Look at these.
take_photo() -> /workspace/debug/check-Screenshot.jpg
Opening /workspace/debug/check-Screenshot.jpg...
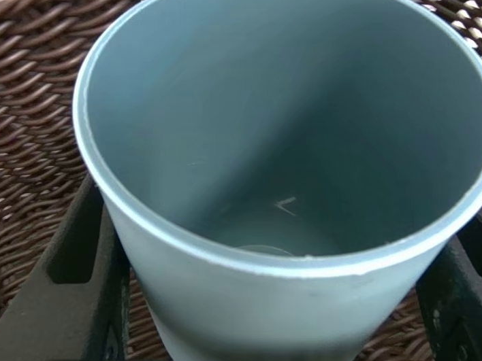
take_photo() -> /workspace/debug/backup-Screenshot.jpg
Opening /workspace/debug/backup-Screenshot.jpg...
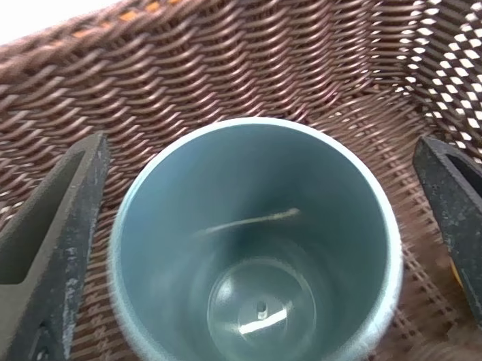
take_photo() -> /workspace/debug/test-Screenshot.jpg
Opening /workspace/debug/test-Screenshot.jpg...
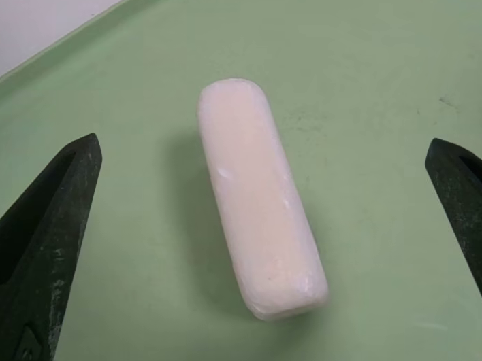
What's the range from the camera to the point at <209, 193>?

20.9 cm

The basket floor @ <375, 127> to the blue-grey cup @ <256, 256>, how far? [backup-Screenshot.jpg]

10.5 cm

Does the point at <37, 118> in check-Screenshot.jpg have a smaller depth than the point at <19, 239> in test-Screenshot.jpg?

no

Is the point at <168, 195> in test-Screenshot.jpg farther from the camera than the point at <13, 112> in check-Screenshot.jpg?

yes

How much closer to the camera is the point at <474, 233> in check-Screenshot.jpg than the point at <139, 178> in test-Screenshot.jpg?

11.7 cm

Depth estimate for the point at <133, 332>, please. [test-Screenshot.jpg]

19.2 cm

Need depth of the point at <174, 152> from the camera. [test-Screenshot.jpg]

21.9 cm

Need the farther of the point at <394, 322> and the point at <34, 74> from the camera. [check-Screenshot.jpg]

the point at <394, 322>

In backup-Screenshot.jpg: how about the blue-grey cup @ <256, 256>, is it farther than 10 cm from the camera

yes

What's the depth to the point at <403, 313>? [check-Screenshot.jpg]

19.0 cm

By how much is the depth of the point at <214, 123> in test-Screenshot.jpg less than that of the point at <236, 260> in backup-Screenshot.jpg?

4.2 cm

